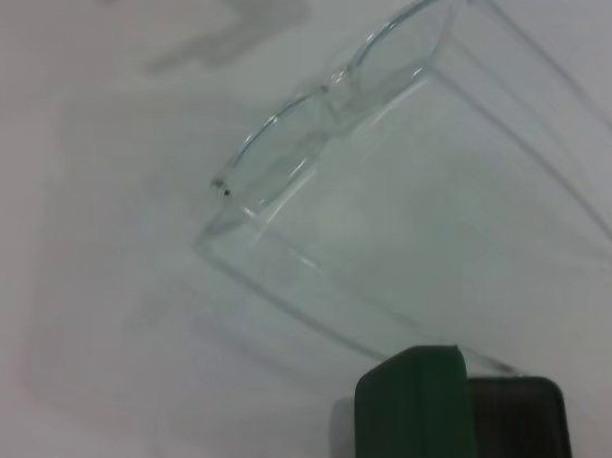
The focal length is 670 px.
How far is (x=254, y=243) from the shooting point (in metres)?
0.305

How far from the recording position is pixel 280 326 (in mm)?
290

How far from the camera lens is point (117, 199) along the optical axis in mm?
316

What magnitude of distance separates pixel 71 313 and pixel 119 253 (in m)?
0.033

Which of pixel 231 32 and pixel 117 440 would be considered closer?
pixel 117 440

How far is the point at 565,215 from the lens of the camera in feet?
1.001

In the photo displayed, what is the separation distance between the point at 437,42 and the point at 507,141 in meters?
0.064

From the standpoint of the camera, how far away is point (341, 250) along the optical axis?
302mm

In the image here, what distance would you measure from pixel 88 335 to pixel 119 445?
4.9cm

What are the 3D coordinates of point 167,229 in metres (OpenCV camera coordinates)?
(-0.064, 0.000, 0.309)

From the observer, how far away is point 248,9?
0.355m

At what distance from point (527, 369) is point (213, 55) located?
0.214 m

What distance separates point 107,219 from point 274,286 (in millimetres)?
85

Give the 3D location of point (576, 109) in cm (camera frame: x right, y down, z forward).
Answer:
(13.1, -5.8, 32.5)

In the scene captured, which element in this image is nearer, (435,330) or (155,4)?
(435,330)

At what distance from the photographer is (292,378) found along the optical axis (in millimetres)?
282

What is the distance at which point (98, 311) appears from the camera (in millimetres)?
296

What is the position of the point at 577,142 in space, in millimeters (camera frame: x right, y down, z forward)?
(129, -41, 318)

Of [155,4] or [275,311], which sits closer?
[275,311]

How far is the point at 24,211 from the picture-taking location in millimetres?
316
